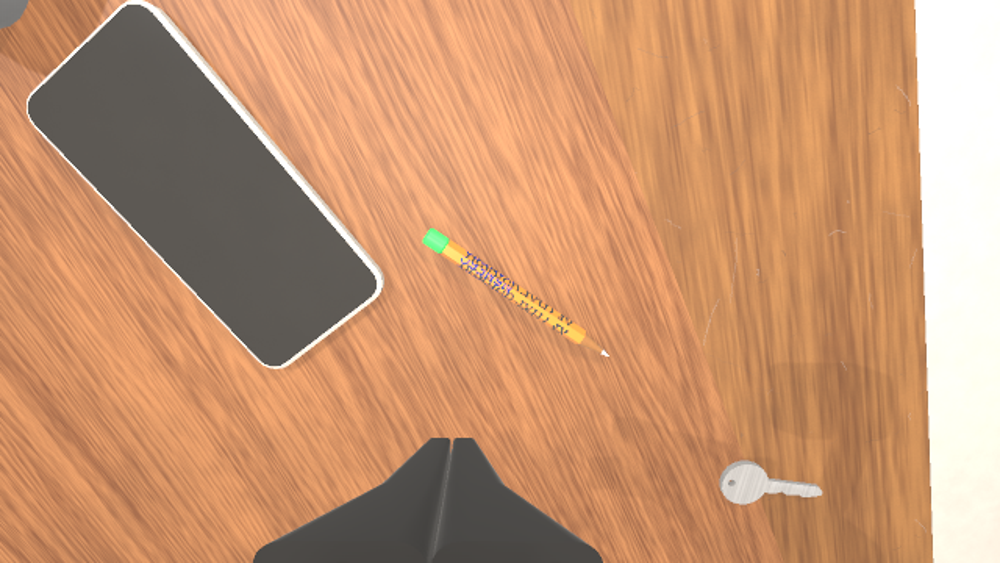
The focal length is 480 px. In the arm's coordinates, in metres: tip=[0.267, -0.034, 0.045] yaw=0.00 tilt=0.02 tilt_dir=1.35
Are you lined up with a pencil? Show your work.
Pencil: at (510, 290)
Where the gripper would land: (472, 309)
Gap right in the picture: about 0.018 m
Gap up in the picture: about 0.013 m
Picture right, in the arm's axes = (cos(yaw), sin(yaw)) = (cos(0.00), sin(0.00)) = (1.000, 0.000)
Picture up, in the arm's axes = (-sin(yaw), cos(yaw)) = (0.000, 1.000)
Move = gap right * picture right + gap up * picture up = 0.018 * (1.000, 0.000) + 0.013 * (0.000, 1.000) = (0.018, 0.013) m
Goal = tip + move = (0.267, -0.034) + (0.018, 0.013) = (0.285, -0.021) m
Length of the move = sqrt(0.018^2 + 0.013^2) = 0.022 m
Lined up (within 0.02 m)? 0.022 >= 0.02, so no
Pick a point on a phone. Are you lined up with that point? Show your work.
Phone: at (203, 185)
Where the gripper would land: (472, 309)
Gap right in the picture: about -0.120 m
Gap up in the picture: about 0.060 m
Picture right, in the arm's axes = (cos(yaw), sin(yaw)) = (cos(0.00), sin(0.00)) = (1.000, 0.000)
Picture up, in the arm's axes = (-sin(yaw), cos(yaw)) = (0.000, 1.000)
Move = gap right * picture right + gap up * picture up = -0.120 * (1.000, 0.000) + 0.060 * (0.000, 1.000) = (-0.120, 0.060) m
Goal = tip + move = (0.267, -0.034) + (-0.120, 0.060) = (0.147, 0.026) m
Length of the move = sqrt((-0.120)^2 + 0.060^2) = 0.134 m
Lined up (within 0.02 m)? 0.134 >= 0.02, so no
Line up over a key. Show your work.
Key: at (758, 484)
Where the gripper would land: (472, 309)
Gap right in the picture: about 0.156 m
Gap up in the picture: about -0.097 m
Picture right, in the arm's axes = (cos(yaw), sin(yaw)) = (cos(0.00), sin(0.00)) = (1.000, 0.000)
Picture up, in the arm's axes = (-sin(yaw), cos(yaw)) = (0.000, 1.000)
Move = gap right * picture right + gap up * picture up = 0.156 * (1.000, 0.000) + (-0.097) * (0.000, 1.000) = (0.156, -0.097) m
Goal = tip + move = (0.267, -0.034) + (0.156, -0.097) = (0.423, -0.131) m
Length of the move = sqrt(0.156^2 + (-0.097)^2) = 0.184 m
Lined up before moving (within 0.02 m)? 0.184 >= 0.02, so no
